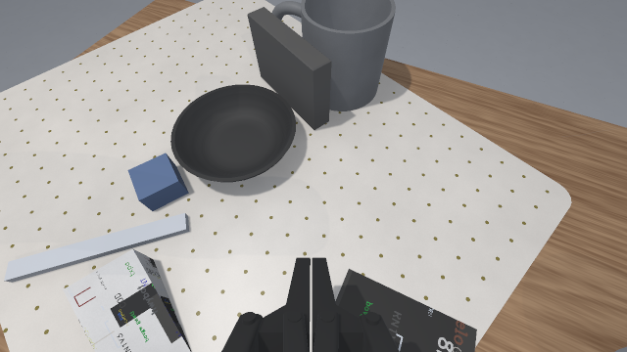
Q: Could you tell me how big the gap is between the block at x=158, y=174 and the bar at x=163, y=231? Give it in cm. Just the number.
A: 1.2
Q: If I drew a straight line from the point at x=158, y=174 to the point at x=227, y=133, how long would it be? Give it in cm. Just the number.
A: 6.6
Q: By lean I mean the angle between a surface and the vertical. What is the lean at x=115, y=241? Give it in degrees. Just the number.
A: 90
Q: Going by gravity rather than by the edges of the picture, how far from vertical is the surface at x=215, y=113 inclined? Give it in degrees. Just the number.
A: 47
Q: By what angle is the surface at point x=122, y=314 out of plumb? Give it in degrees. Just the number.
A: 71
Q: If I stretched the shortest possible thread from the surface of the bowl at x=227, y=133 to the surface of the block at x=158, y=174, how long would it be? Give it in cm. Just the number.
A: 0.7
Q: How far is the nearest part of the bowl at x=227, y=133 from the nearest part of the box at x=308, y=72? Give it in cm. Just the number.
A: 1.0
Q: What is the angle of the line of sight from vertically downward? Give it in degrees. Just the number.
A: 30
